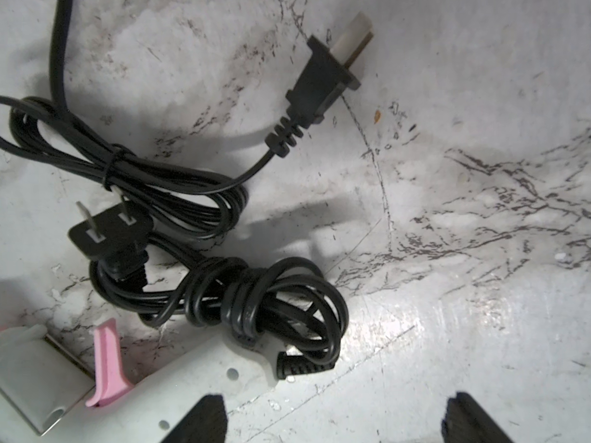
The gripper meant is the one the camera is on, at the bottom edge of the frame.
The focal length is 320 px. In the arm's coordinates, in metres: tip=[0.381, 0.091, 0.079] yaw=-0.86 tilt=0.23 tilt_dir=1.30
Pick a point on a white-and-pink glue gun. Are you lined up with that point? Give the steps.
White-and-pink glue gun: at (34, 403)
Going straight down, the gripper lands at: (356, 303)
Gap right in the picture: about -0.165 m
Gap up in the picture: about -0.052 m
Picture right, in the arm's axes = (cos(yaw), sin(yaw)) = (cos(-0.86), sin(-0.86)) = (0.652, -0.758)
Picture up, in the arm's axes = (-sin(yaw), cos(yaw)) = (0.758, 0.652)
Move = gap right * picture right + gap up * picture up = -0.165 * (0.652, -0.758) + (-0.052) * (0.758, 0.652) = (-0.147, 0.091) m
Goal = tip + move = (0.381, 0.091) + (-0.147, 0.091) = (0.234, 0.182) m
Length of the move = sqrt((-0.147)^2 + 0.091^2) = 0.173 m
Lined up (within 0.02 m)? 0.173 >= 0.02, so no
